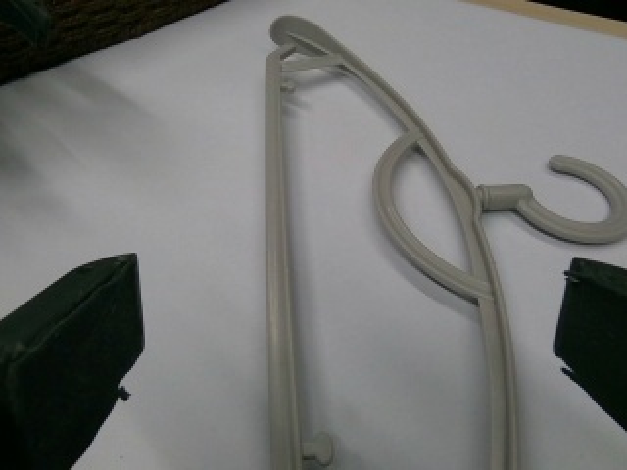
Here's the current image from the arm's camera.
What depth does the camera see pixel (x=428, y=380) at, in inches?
roughly 7 inches

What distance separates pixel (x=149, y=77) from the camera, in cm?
roughly 34 centimetres

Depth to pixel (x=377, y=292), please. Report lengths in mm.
roughly 196 millimetres

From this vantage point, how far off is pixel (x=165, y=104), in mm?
roughly 312 millimetres

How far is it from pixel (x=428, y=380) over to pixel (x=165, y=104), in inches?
roughly 10 inches

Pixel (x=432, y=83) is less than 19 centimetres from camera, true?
nope

